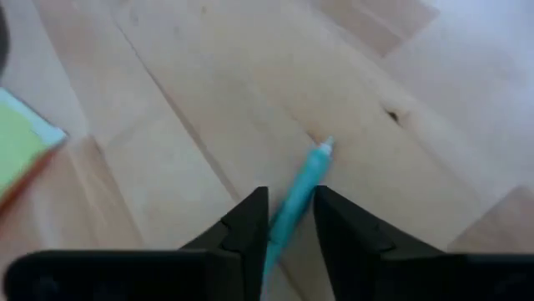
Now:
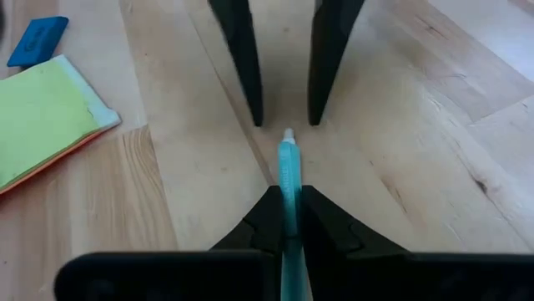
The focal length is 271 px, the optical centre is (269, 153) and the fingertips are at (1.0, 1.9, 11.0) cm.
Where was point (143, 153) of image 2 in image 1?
[93, 159]
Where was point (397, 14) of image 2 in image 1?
out of view
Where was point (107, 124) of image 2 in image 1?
[54, 142]
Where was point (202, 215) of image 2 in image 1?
[160, 204]
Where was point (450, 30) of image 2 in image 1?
out of view
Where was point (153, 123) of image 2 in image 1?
[95, 130]
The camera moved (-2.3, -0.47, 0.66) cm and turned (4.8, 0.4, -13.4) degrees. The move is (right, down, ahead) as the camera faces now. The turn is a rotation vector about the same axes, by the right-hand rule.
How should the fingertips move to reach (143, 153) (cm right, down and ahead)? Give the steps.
In image 1: (93, 159)
Lens distortion: small
With the camera's turn undone = (93, 159) rotated by (-4.8, -0.4, 13.4) degrees = (91, 140)
Disparity in x = 91 - 143 = -52 px
Pixels from centre = 91 - 269 = -178 px
Depth = (focal length · move right - pixels from centre · move ahead) / disparity = (271 · (-2.3) - (-178) · 0.66) / (-52) = (-623.3 - (-117.48)) / (-52) = -505.82 / (-52) = 9.7 cm
Right of the camera = (x - centre x) · depth / focal length = (143 - 269) · 9.7 / 271 = -4.5 cm
Down from the camera = (y - centre y) · depth / focal length = (153 - 153) · 9.7 / 271 = 0.0 cm
From the fingertips = (right, down, depth) - fingertips = (-4.5, 0.0, 9.7) - (1.0, 1.9, 11.0) = (-5.5, -1.9, -1.3) cm
If I closed now, would that point be between the fingertips? no
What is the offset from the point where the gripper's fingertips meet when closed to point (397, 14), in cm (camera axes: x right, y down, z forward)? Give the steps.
In image 1: out of view, so can't triangulate
Depth ≈ 10.8 cm
Right of the camera = (x - centre x) · depth / focal length = (397 - 269) · 10.8 / 271 = 5.1 cm
Down from the camera = (y - centre y) · depth / focal length = (14 - 153) · 10.8 / 271 = -5.5 cm
From the fingertips = (right, down, depth) - fingertips = (5.1, -5.5, 10.8) - (1.0, 1.9, 11.0) = (4.1, -7.4, -0.2) cm
If I closed now, would that point be between the fingertips? no
